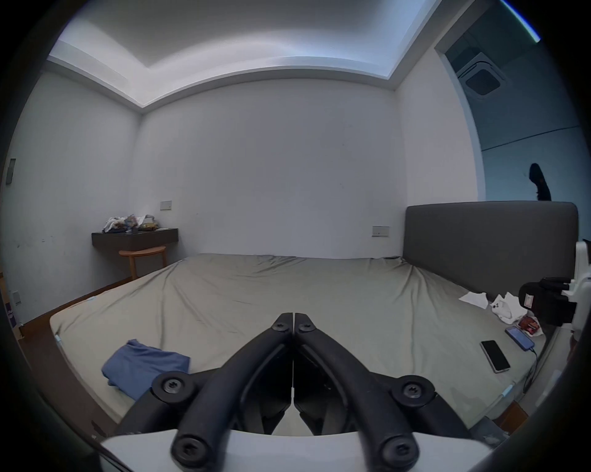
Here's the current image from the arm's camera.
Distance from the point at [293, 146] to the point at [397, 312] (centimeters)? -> About 148 cm.
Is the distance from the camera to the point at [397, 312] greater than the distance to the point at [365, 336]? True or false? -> True.
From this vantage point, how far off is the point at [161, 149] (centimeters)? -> About 148 cm.
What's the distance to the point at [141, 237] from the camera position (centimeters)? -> About 108 cm.
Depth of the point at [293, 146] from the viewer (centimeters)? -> About 145 cm.
